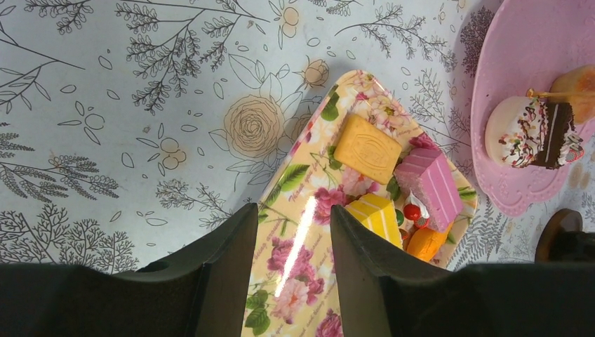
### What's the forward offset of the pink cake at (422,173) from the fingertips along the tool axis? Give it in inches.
Approximately 2.5 inches.

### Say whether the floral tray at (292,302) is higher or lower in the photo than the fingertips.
Lower.

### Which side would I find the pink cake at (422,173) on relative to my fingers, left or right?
Right.

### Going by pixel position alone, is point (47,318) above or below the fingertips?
Below.

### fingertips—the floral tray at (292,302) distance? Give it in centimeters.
Approximately 11.2 centimeters.

